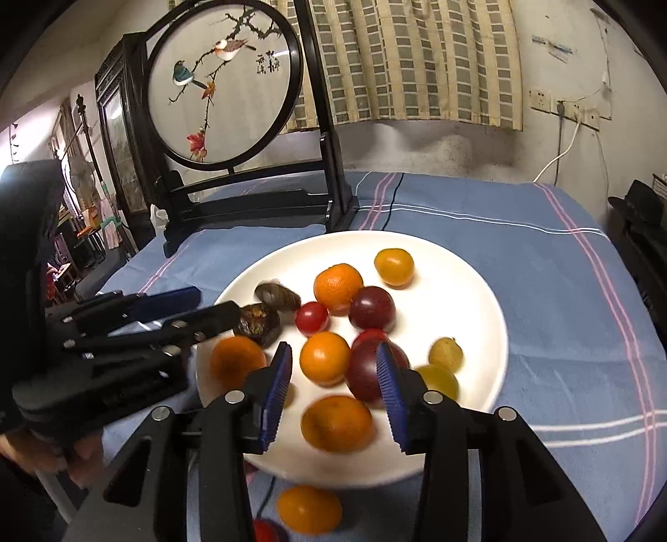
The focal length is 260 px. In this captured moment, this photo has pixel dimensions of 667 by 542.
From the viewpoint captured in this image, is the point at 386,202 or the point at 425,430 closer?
the point at 425,430

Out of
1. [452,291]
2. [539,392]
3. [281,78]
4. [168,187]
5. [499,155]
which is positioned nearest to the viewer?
[539,392]

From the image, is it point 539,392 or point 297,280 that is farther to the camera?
point 297,280

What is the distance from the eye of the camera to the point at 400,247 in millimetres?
271

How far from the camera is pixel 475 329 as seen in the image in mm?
185

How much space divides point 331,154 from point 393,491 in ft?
1.15

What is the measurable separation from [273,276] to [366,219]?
0.18 metres

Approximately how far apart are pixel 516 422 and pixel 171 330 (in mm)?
142

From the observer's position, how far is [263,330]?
21.2cm

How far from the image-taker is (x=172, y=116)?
0.30 meters

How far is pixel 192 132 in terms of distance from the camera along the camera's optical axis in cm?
31.8

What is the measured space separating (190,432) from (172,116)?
1.514 ft

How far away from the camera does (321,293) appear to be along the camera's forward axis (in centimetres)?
22.5

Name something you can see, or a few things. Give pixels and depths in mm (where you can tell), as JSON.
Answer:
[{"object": "checked curtain", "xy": [417, 58]}, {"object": "round bird screen", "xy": [220, 79], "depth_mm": 256}]

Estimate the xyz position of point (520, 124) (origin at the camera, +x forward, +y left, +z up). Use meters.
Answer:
(0.520, -0.570, 0.489)

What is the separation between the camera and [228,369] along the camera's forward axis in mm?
169

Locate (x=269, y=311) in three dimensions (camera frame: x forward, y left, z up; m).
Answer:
(0.225, 0.058, -0.025)

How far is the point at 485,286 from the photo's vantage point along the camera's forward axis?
19.5cm
